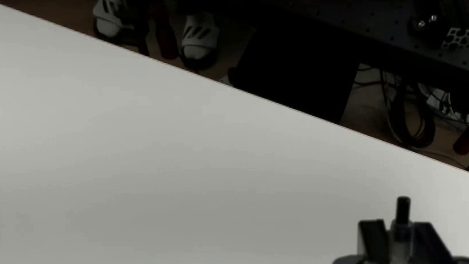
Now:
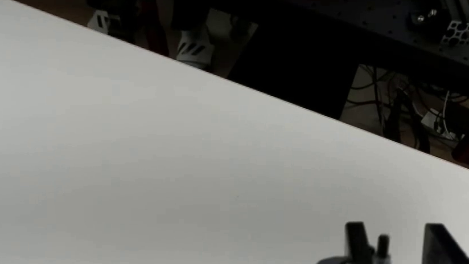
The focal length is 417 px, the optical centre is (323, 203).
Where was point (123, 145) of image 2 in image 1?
[144, 157]
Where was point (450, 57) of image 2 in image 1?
[449, 62]
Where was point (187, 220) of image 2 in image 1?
[205, 227]
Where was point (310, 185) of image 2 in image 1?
[316, 191]
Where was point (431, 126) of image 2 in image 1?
[436, 107]
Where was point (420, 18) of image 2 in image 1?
[421, 23]
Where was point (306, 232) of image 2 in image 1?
[313, 236]
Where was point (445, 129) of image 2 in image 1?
[451, 109]
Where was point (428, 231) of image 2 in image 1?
moved
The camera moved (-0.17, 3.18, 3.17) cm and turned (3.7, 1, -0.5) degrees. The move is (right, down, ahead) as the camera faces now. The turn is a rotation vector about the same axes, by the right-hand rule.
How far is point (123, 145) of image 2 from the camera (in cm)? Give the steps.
In image 1: (144, 157)
Lens distortion: small
Corrected for the turn = (144, 157) rotated by (-3.7, -1, 0.5) degrees = (137, 182)
Shift in y = 182 - 145 = 37 px
Pixels from centre = 182 - 203 = -21 px
Depth = (focal length × move down - pixels from centre × move ahead) / shift = (417 × 3.18 - (-21) × 3.17) / 37 = (1326.06 - (-66.57)) / 37 = 1392.63 / 37 = 37.6 cm
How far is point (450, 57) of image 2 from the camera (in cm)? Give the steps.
In image 1: (449, 62)
Lens distortion: small
Corrected for the turn = (449, 62) rotated by (-3.7, -1, 0.5) degrees = (440, 93)
Shift in y = 93 - 57 = 36 px
Pixels from centre = 93 - 203 = -110 px
Depth = (focal length × move down - pixels from centre × move ahead) / shift = (417 × 3.18 - (-110) × 3.17) / 36 = (1326.06 - (-348.7)) / 36 = 1674.76 / 36 = 46.5 cm
